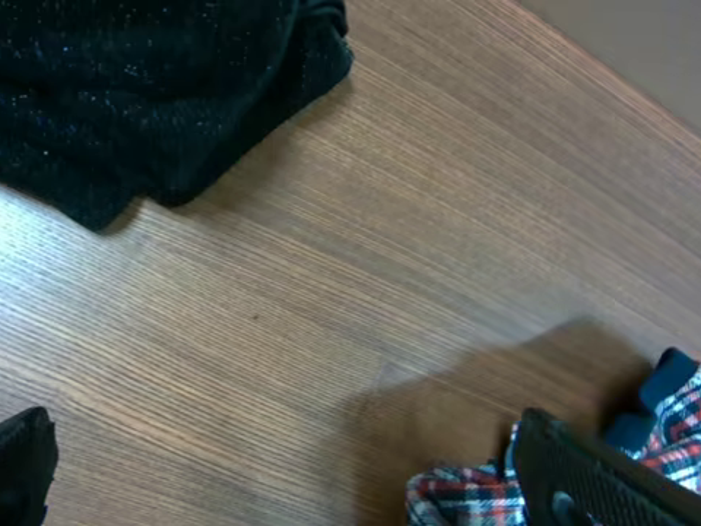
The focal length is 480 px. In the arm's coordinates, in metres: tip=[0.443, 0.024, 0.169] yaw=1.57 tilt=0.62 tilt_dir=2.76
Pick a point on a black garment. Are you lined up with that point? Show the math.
Black garment: at (101, 101)
Where the gripper would land if it went straight down: (204, 359)
Offset right in the image ≈ -0.054 m
Offset up in the image ≈ 0.116 m
Image right, in the arm's axes = (cos(yaw), sin(yaw)) = (cos(1.57), sin(1.57)) = (0.001, 1.000)
Image up, in the arm's axes = (-sin(yaw), cos(yaw)) = (-1.000, 0.001)
Move = offset right × image right + offset up × image up = -0.054 × (0.001, 1.000) + 0.116 × (-1.000, 0.001) = (-0.116, -0.054) m
New position = tip + move = (0.443, 0.024) + (-0.116, -0.054) = (0.327, -0.030) m
Length of the move = √((-0.116)² + (-0.054)²) = 0.128 m
Lined up (within 0.02 m)? 0.128 ≥ 0.02, so no
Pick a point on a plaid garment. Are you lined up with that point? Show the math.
Plaid garment: at (691, 439)
Where the gripper would land if it went straight down: (204, 359)
Offset right in the image ≈ 0.321 m
Offset up in the image ≈ -0.055 m
Image right, in the arm's axes = (cos(yaw), sin(yaw)) = (cos(1.57), sin(1.57)) = (0.001, 1.000)
Image up, in the arm's axes = (-sin(yaw), cos(yaw)) = (-1.000, 0.001)
Move = offset right × image right + offset up × image up = 0.321 × (0.001, 1.000) + (-0.055) × (-1.000, 0.001) = (0.055, 0.321) m
New position = tip + move = (0.443, 0.024) + (0.055, 0.321) = (0.498, 0.345) m
Length of the move = √(0.055² + 0.321²) = 0.326 m
Lined up (within 0.02 m)? 0.326 ≥ 0.02, so no
